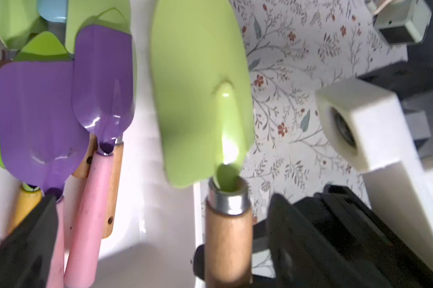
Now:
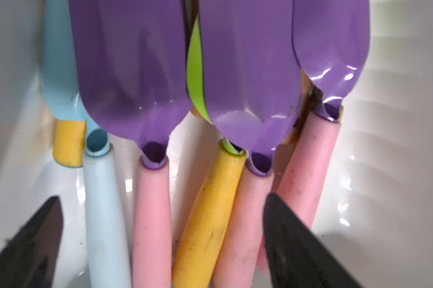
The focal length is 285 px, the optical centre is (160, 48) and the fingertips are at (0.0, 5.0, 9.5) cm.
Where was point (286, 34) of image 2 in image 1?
[66, 99]
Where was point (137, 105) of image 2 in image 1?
out of view
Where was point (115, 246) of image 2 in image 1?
out of view
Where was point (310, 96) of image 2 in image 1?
[95, 141]
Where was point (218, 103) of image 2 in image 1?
[11, 154]
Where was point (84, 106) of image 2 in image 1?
out of view
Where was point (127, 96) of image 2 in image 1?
out of view
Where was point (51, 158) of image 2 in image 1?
out of view
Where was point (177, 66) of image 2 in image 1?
out of view
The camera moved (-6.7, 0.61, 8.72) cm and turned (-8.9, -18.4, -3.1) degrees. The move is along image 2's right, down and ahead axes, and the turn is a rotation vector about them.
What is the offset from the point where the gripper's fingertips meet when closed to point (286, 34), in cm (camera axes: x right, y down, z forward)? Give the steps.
In image 1: (66, 99)
Lens distortion: small
Without the rotation = (66, 99) rotated by (8.9, 18.4, 3.1) degrees = (160, 50)
Shift in x = 160 - 286 = -126 px
Pixels from centre = 160 - 160 = 0 px
Depth = (focal length * move right - pixels from centre * move ahead) / shift = (285 * (-6.7) - 0 * 8.72) / (-126) = (-1909.5 - 0) / (-126) = -1909.5 / (-126) = 15.2 cm
Right of the camera = (x - centre x) * depth / focal length = (286 - 160) * 15.2 / 285 = 6.7 cm
Down from the camera = (y - centre y) * depth / focal length = (34 - 48) * 15.2 / 285 = -0.7 cm
Offset = (right, down, depth) - fingertips = (6.7, -0.7, 15.2) - (0.0, 5.0, 9.5) = (6.7, -5.7, 5.7) cm
Between the fingers? no
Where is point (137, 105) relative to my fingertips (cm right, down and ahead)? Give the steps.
In image 1: out of view, so can't triangulate
Depth by eye ≈ 13.7 cm
Right of the camera = (x - centre x) * depth / focal length = (137 - 160) * 13.7 / 285 = -1.1 cm
Down from the camera = (y - centre y) * depth / focal length = (105 - 48) * 13.7 / 285 = 2.7 cm
Offset = (right, down, depth) - fingertips = (-1.1, 2.7, 13.7) - (0.0, 5.0, 9.5) = (-1.1, -2.3, 4.2) cm
Between the fingers? no
